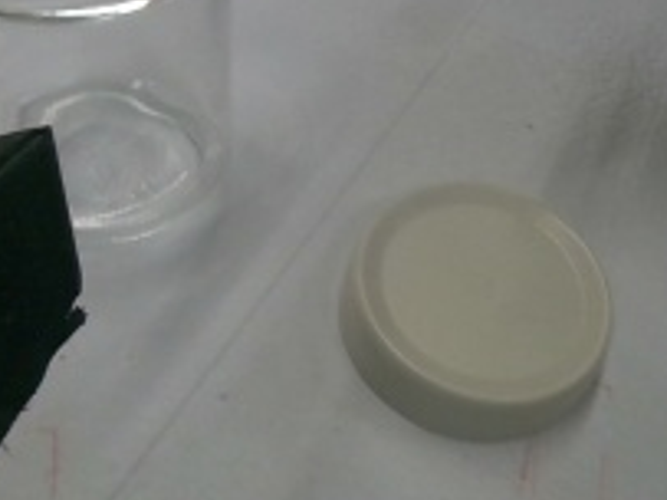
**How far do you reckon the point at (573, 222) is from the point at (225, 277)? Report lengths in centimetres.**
13 centimetres

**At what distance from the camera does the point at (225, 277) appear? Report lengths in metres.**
0.23 metres

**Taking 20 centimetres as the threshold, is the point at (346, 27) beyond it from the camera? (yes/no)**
yes

